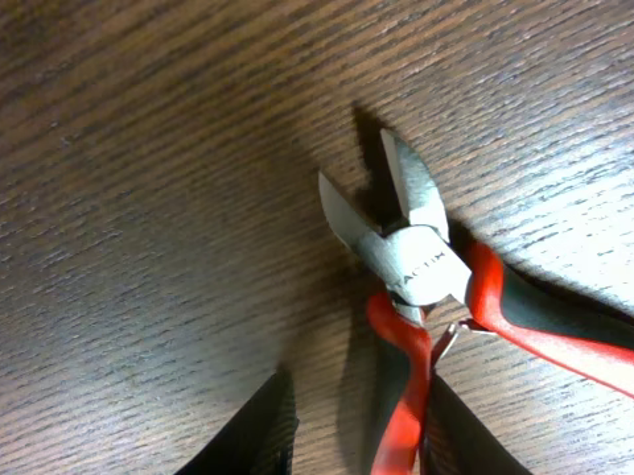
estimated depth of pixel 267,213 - 7.9 cm
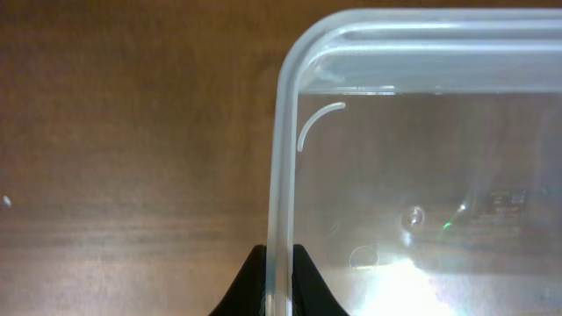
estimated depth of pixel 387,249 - 21.3 cm
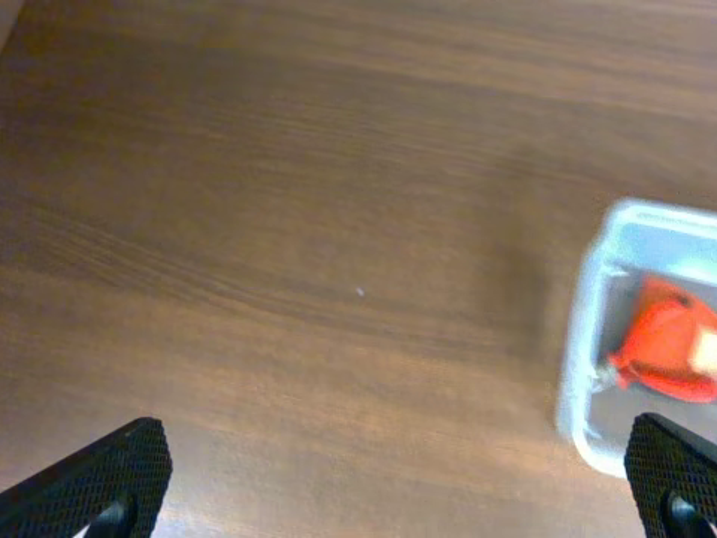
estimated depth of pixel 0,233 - 52.0 cm
